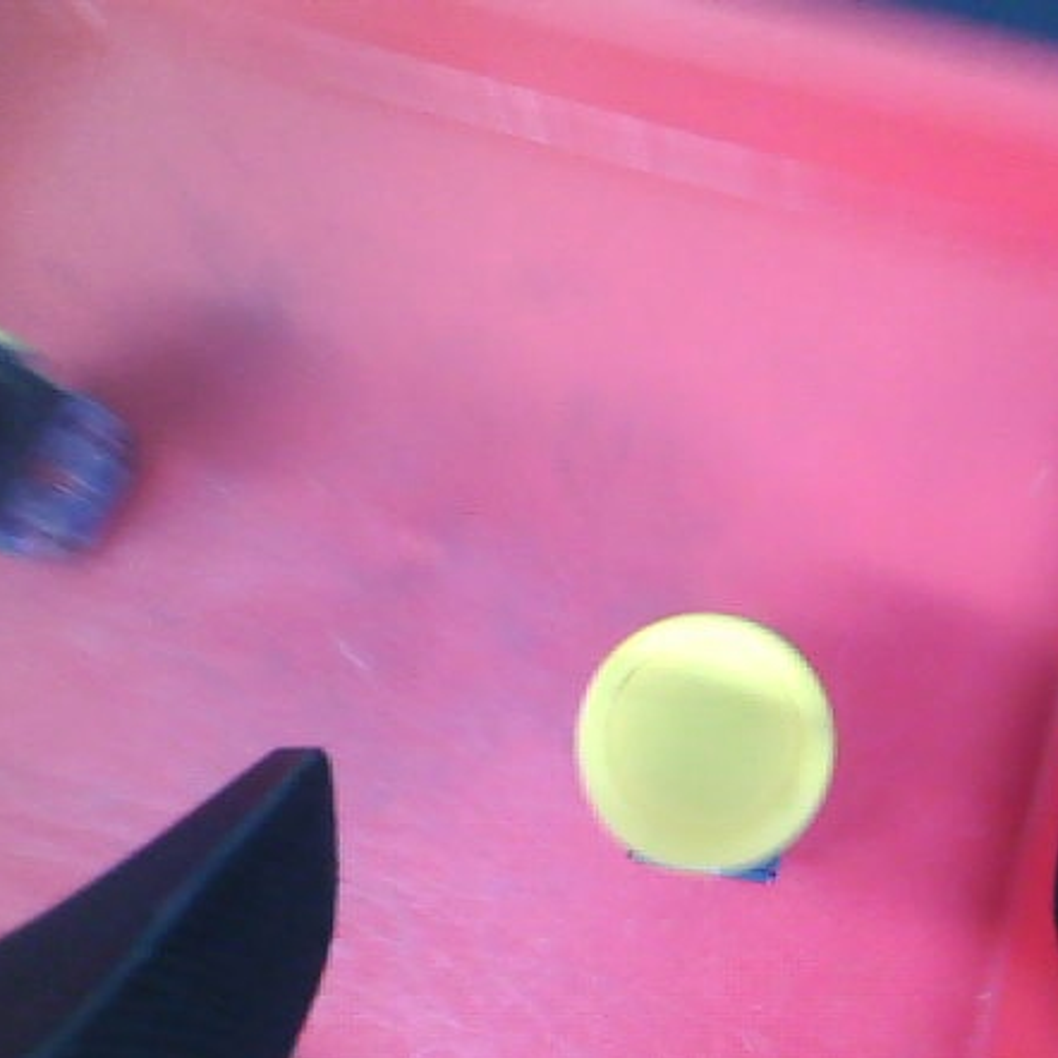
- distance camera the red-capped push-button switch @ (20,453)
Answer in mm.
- About 236 millimetres
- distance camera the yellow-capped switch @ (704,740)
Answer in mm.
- About 189 millimetres
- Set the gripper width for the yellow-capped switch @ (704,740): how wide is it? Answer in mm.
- About 41 millimetres
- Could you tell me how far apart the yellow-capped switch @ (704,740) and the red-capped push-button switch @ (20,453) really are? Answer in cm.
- About 15.2 centimetres
